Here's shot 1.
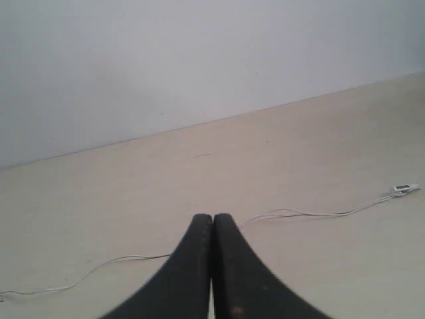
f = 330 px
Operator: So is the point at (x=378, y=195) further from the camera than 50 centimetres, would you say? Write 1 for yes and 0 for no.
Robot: 0
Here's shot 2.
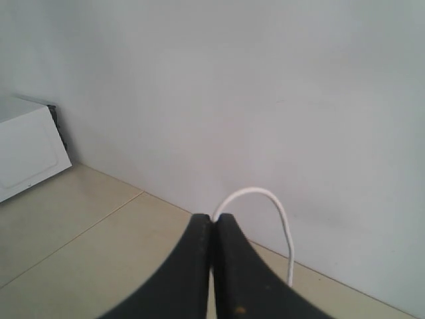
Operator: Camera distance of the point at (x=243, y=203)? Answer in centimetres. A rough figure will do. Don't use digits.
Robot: Seventy-two centimetres
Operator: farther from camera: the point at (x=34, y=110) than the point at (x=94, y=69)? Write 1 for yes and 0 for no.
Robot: 1
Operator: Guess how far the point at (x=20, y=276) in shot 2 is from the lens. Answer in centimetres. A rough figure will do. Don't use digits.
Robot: Seventy-nine centimetres
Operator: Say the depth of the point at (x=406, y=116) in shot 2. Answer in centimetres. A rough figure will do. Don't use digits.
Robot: Forty-two centimetres
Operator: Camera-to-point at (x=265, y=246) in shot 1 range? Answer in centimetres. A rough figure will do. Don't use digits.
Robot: Thirty-seven centimetres
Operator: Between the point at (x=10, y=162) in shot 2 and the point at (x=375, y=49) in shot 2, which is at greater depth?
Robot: The point at (x=10, y=162) in shot 2
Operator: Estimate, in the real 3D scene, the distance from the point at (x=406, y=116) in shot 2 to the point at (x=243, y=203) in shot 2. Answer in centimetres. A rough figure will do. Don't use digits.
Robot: Thirty-eight centimetres
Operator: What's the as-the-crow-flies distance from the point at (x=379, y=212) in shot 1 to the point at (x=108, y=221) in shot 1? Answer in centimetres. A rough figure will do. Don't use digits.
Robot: Thirty-five centimetres
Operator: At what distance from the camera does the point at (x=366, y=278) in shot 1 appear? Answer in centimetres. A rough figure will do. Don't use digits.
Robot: Thirty-one centimetres
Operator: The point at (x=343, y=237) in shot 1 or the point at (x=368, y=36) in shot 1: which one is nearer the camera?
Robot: The point at (x=343, y=237) in shot 1
